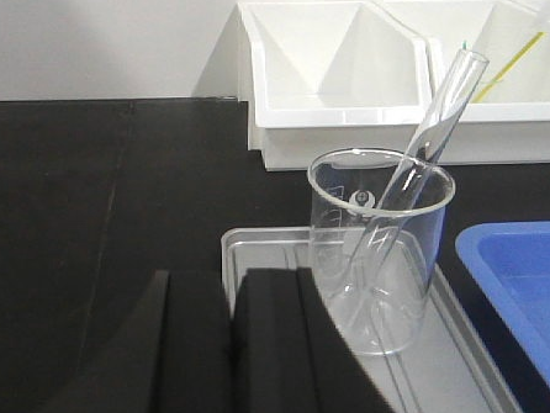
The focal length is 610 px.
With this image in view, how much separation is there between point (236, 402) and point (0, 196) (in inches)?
18.48

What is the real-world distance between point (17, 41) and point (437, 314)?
546mm

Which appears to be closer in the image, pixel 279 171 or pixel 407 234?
pixel 407 234

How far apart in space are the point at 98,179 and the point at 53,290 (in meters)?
0.16

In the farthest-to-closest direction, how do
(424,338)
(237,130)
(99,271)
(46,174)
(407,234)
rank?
(237,130) > (46,174) > (99,271) > (424,338) > (407,234)

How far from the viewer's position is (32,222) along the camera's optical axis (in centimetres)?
46.7

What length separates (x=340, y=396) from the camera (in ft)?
0.29

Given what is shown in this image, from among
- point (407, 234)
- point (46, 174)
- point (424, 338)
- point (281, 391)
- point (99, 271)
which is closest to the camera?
point (281, 391)

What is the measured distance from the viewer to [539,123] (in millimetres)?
557

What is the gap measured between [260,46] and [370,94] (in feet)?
0.52

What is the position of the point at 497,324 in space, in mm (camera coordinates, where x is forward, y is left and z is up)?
(390, -135, -72)

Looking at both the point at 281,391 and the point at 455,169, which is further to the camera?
the point at 455,169

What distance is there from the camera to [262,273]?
12.0 centimetres

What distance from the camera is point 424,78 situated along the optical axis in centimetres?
53.4

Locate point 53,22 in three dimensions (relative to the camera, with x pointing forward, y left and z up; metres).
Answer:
(0.664, 0.252, 0.209)

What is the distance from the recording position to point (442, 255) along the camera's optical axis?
0.45 meters

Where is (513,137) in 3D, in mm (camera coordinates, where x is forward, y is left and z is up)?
(566, -215, 63)

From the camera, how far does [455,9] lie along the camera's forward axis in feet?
2.33

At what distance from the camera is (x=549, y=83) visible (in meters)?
0.61

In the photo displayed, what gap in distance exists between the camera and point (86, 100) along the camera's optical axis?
0.70m

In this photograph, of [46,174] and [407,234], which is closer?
[407,234]

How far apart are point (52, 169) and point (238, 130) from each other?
0.20 metres

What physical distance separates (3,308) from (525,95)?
0.53m
